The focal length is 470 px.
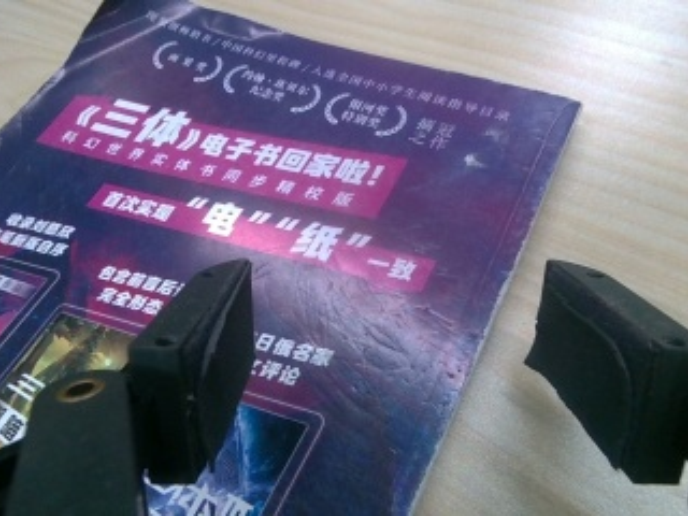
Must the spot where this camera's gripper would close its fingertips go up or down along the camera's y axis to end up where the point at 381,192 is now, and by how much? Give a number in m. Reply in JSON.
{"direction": "up", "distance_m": 0.026}

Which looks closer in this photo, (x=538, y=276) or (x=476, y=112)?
(x=538, y=276)

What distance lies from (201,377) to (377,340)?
0.194ft

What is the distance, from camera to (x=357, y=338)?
0.395 feet

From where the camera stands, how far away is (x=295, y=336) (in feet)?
0.404

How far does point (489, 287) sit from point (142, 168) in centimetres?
11.9

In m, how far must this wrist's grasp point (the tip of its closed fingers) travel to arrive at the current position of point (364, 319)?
0.015

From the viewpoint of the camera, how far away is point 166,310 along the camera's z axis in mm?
75

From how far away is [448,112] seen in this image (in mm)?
150

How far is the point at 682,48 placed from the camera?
15.7 cm

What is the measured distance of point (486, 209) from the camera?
0.132m

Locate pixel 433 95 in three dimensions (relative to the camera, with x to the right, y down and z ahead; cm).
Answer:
(3.0, -5.4, 15.4)

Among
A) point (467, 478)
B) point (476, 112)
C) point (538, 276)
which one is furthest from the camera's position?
point (476, 112)

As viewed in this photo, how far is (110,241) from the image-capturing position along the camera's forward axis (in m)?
0.148

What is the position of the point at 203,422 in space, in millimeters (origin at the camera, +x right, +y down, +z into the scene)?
(-20, 24, 68)

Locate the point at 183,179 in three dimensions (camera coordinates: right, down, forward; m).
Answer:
(-0.053, -0.026, 0.155)

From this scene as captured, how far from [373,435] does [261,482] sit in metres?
0.028

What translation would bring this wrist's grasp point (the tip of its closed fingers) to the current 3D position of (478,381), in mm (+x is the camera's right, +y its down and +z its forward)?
(22, 24, 3)

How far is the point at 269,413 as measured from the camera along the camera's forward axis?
4.52 inches

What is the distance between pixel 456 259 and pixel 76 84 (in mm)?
160

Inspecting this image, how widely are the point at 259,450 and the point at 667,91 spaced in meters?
0.166

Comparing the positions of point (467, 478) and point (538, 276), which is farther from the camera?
point (538, 276)

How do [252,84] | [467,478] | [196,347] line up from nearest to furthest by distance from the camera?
[196,347] < [467,478] < [252,84]

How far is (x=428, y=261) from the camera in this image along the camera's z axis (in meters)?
0.127

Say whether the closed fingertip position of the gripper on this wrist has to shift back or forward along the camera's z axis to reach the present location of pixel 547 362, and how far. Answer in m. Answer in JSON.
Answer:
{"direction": "back", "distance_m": 0.021}

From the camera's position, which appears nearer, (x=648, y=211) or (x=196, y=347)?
(x=196, y=347)
